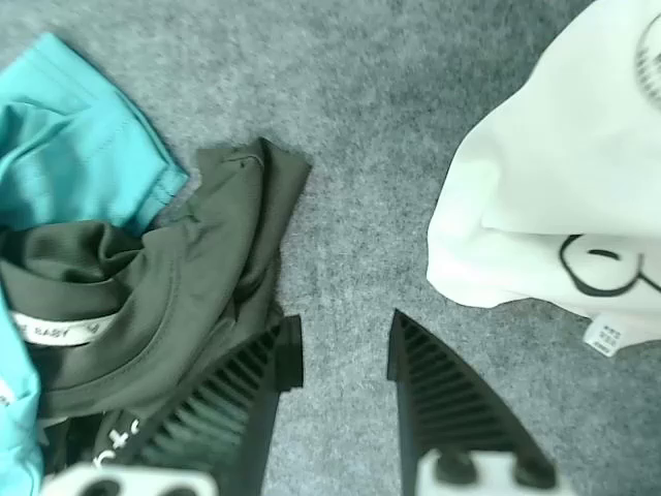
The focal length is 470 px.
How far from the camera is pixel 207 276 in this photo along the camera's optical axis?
20.5cm

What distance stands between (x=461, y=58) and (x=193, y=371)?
0.181 m

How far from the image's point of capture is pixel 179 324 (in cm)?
20.5

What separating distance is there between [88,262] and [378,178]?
13.4 cm

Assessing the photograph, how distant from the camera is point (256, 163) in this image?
201 millimetres

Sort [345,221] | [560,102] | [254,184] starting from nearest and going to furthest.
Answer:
1. [560,102]
2. [254,184]
3. [345,221]

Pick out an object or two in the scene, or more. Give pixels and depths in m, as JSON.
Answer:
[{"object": "teal shirt", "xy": [72, 134], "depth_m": 0.212}, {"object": "small care tag", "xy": [606, 336], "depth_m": 0.171}, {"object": "dark green shirt", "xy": [177, 310], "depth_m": 0.206}]

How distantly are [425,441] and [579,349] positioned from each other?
0.168 metres

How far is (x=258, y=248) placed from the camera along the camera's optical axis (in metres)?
0.214

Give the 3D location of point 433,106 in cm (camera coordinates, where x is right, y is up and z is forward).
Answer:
(4.6, 6.3, 20.7)

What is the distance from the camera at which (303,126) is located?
215mm

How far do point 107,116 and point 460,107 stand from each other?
161mm

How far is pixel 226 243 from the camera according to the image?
0.203 meters

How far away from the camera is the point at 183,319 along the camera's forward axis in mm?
205

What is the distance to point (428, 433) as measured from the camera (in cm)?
8.6

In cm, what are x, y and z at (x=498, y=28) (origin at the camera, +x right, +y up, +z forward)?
(7.2, 9.4, 19.8)

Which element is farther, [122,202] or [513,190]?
[122,202]

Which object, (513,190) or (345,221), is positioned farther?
(345,221)
